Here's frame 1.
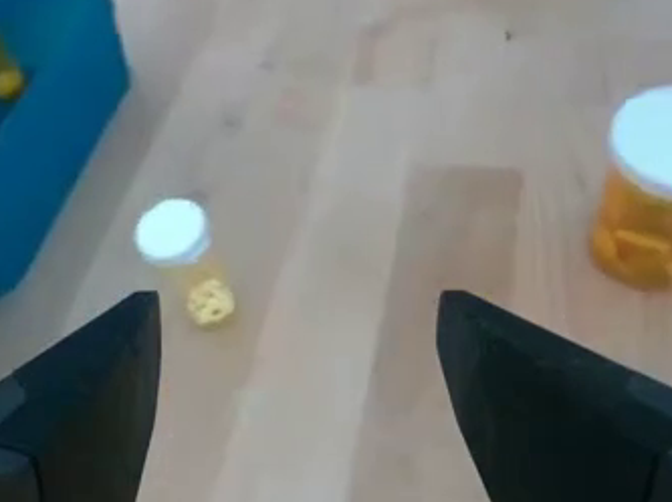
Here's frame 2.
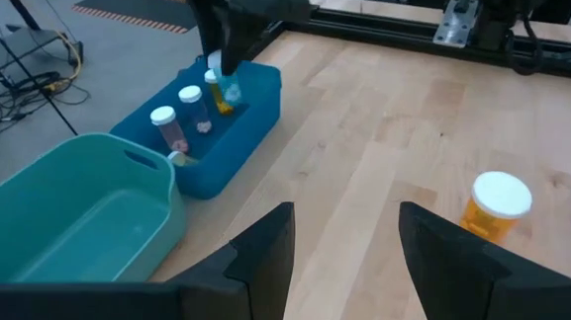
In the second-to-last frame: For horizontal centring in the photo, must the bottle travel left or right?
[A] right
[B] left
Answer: A
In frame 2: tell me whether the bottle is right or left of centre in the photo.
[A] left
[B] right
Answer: A
